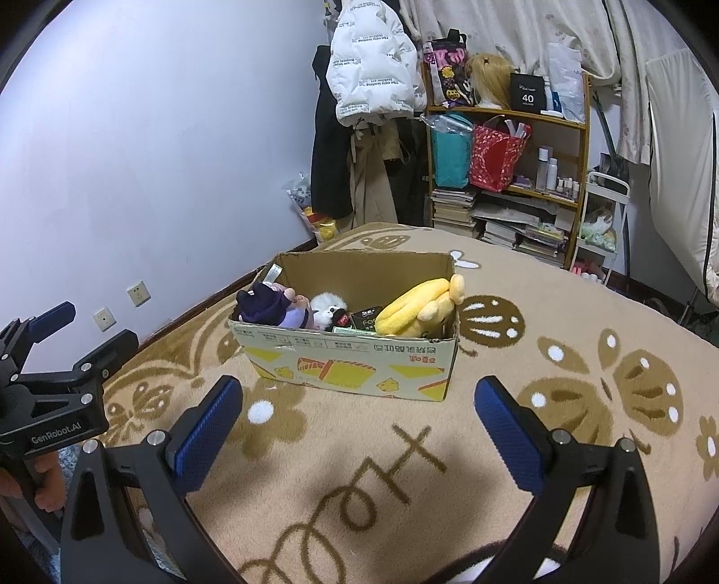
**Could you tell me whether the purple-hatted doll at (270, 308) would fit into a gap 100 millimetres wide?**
Yes

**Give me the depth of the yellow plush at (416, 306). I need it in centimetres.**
Around 23.8 centimetres

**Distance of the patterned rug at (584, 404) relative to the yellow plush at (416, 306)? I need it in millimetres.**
Around 265 millimetres

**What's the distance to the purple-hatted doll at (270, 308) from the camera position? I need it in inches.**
Around 10.5 inches

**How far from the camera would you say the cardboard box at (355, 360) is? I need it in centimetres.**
Around 27.0 centimetres

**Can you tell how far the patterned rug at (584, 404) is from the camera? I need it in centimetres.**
Around 24.1 centimetres

